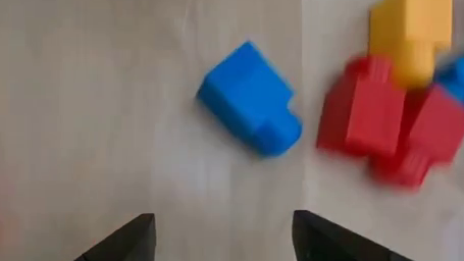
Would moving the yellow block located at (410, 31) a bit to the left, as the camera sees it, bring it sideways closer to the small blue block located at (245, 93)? yes
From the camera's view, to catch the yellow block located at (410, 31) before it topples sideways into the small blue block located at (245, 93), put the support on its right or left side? left
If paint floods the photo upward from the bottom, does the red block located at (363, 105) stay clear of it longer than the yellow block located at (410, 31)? no
